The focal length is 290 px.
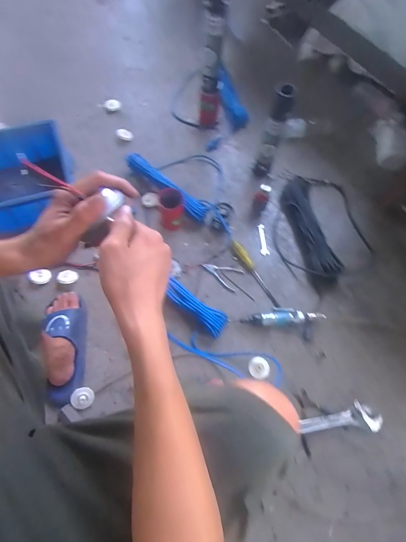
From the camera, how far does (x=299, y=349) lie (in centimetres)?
81.8

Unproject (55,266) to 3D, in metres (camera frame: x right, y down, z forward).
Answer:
(-0.455, -0.014, 0.878)

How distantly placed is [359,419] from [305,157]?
0.907 metres

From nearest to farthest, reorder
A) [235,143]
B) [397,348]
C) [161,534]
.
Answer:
[161,534] → [397,348] → [235,143]

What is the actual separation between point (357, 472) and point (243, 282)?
57.1 centimetres

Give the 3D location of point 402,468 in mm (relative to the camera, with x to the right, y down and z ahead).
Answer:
(515, 510, 735)

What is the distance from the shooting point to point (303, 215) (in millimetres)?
956

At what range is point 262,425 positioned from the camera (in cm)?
30.1

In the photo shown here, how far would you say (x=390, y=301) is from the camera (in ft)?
2.868

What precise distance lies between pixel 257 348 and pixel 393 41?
135.0 cm

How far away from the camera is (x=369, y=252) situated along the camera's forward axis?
946 millimetres

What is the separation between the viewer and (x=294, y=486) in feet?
2.279

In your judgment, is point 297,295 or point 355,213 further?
point 355,213

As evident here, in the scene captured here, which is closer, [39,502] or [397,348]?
[39,502]

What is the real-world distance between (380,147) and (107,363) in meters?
1.266

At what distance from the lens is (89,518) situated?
311 mm

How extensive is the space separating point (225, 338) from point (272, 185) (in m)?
0.588

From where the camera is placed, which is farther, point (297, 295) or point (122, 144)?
point (122, 144)

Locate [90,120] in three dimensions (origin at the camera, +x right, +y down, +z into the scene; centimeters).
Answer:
(-46.3, -62.2, 118.0)

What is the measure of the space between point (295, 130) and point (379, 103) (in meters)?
0.406

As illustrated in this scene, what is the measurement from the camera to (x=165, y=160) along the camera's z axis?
3.908ft

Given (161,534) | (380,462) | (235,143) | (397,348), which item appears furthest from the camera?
(235,143)

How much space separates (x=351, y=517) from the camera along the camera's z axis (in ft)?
2.233
